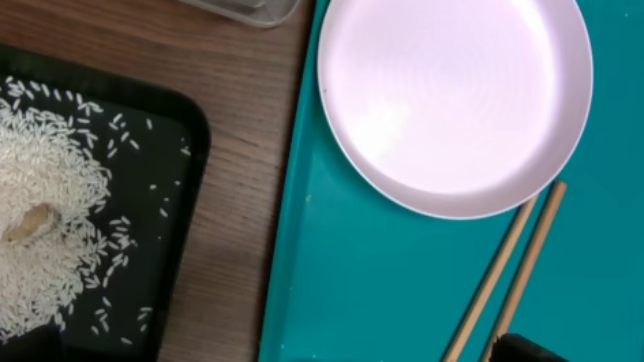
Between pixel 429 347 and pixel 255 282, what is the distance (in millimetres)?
127

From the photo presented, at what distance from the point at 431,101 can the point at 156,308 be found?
219mm

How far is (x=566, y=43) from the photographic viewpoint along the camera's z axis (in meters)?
0.314

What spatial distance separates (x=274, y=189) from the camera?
281 millimetres

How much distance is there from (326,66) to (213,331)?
180mm

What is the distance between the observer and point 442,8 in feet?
0.996

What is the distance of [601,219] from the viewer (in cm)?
33.9

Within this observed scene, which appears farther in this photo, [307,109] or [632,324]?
[632,324]

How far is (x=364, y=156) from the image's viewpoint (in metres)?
0.288

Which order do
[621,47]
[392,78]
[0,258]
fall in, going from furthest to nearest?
[621,47], [392,78], [0,258]

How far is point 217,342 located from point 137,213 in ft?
0.310

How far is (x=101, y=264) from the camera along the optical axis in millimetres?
250

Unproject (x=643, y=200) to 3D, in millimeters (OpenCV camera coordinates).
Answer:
(236, 14, 348)

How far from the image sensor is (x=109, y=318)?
251mm

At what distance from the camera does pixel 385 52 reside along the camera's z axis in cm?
29.3

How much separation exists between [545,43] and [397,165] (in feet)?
0.442

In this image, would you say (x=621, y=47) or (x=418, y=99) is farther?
(x=621, y=47)

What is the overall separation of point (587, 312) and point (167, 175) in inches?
12.23

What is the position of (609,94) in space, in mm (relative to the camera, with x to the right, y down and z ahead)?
(206, -62, 340)

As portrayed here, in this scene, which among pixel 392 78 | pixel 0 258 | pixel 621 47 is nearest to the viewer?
pixel 0 258

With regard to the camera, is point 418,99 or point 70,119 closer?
point 70,119

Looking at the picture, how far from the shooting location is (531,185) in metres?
0.306

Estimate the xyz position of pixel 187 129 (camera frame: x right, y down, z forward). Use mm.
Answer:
(-81, -31, 262)
